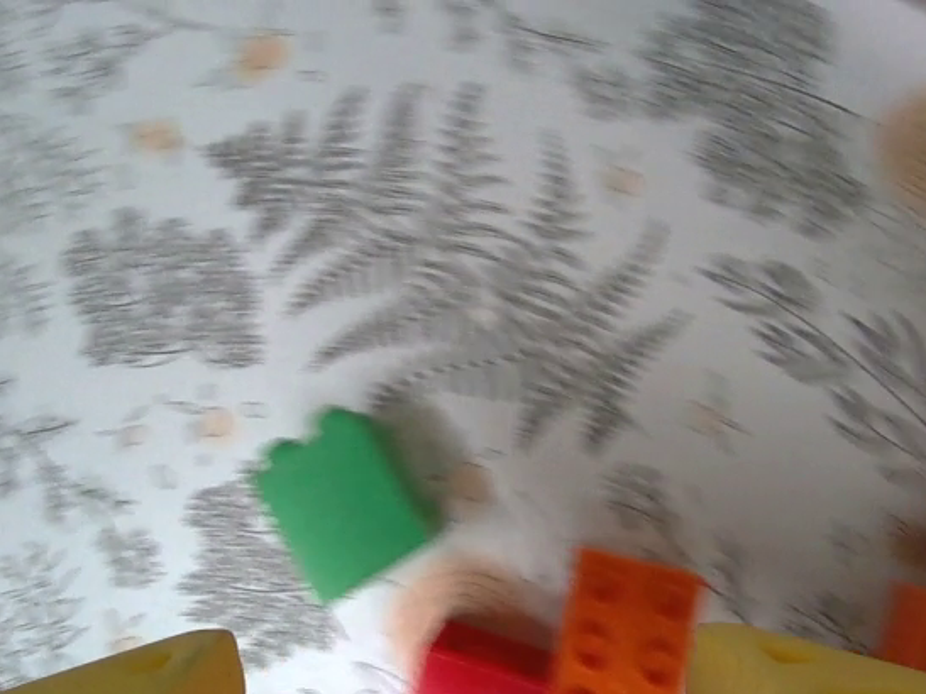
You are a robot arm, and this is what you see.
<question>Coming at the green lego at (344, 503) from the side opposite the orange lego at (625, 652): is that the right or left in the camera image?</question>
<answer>Left.</answer>
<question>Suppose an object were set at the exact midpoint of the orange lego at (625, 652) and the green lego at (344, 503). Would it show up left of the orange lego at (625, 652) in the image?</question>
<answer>Yes.</answer>
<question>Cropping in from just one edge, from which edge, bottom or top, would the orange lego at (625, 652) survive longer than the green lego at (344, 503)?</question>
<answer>Top.</answer>
